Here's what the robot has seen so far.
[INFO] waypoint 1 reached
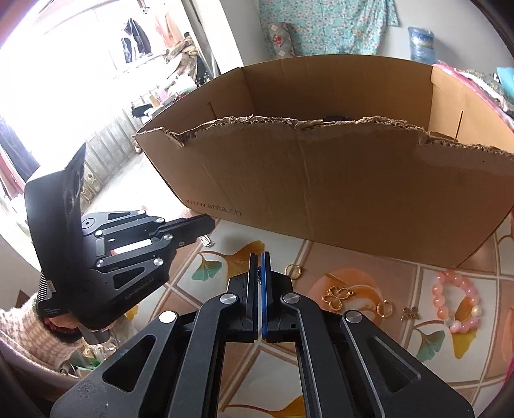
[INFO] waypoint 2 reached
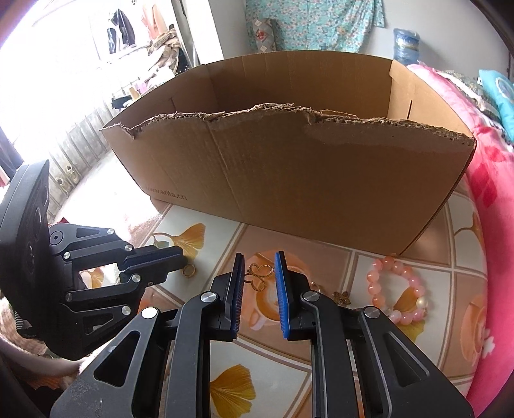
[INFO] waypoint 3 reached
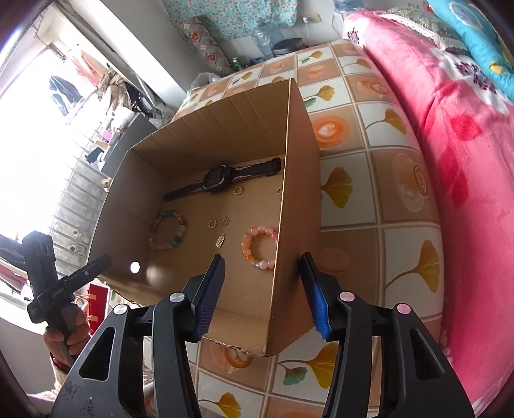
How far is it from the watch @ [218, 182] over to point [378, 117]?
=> It comes to 246 mm.
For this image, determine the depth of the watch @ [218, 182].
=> It's about 274 mm away.
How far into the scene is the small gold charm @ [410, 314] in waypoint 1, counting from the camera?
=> Its depth is about 97 mm.
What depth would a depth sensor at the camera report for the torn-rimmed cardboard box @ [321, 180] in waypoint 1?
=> 101 mm.
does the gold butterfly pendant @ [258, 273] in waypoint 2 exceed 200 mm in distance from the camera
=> no
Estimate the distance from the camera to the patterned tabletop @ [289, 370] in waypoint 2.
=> Maybe 99 mm.
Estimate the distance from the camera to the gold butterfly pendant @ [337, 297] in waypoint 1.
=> Around 125 mm.
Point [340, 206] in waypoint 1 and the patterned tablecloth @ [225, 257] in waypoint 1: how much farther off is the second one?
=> 63 mm, approximately.
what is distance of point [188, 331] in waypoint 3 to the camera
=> Roughly 62 mm.
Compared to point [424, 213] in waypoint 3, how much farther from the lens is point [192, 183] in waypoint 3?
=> Approximately 167 mm.
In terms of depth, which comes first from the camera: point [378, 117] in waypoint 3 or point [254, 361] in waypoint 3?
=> Going with point [254, 361] in waypoint 3.
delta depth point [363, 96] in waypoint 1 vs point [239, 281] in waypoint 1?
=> Looks like 120 mm.
